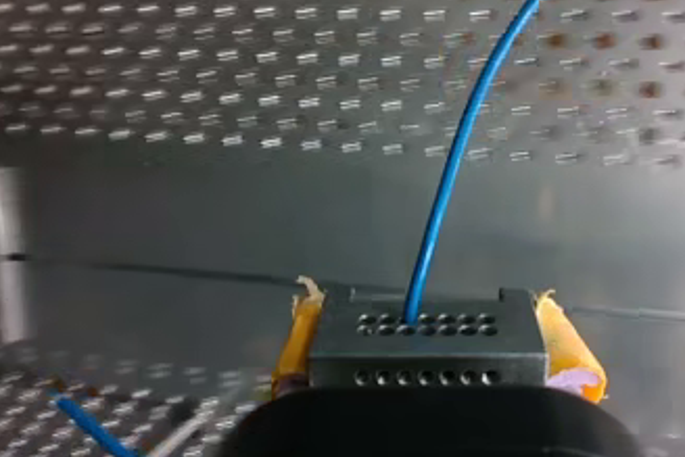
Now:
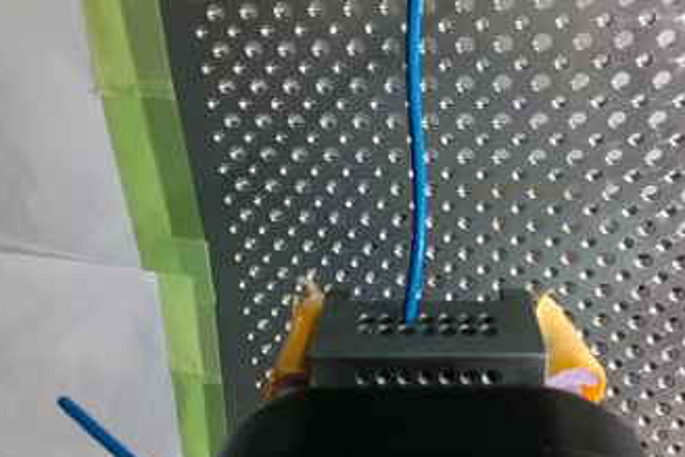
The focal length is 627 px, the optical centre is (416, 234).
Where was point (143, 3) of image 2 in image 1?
out of view
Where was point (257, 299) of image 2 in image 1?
out of view
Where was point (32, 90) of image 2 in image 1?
out of view
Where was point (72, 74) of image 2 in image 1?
out of view
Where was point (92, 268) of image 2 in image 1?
out of view
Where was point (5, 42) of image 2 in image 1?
out of view
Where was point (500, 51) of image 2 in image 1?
out of view
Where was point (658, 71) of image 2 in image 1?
out of view
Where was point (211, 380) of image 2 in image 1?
out of view
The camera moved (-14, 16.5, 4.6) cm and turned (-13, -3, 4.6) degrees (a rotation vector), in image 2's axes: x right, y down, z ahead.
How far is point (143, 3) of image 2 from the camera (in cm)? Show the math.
Match in image 1: out of view, so can't triangulate
Depth ~ 35.8 cm
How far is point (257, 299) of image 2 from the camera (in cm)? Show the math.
Match in image 1: out of view, so can't triangulate
Depth ~ 42.4 cm
